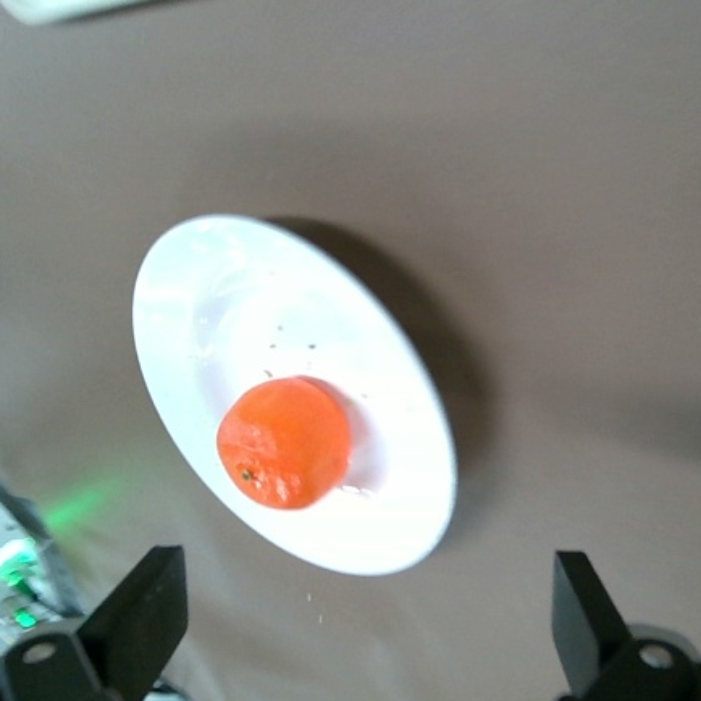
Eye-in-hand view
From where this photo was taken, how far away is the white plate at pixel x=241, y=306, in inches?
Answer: 14.0 in from the camera.
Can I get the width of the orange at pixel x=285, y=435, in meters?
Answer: 0.070 m wide.
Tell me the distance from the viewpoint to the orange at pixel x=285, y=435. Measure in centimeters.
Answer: Estimated at 32.1 cm.
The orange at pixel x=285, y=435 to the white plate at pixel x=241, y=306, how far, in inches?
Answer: approx 3.2 in
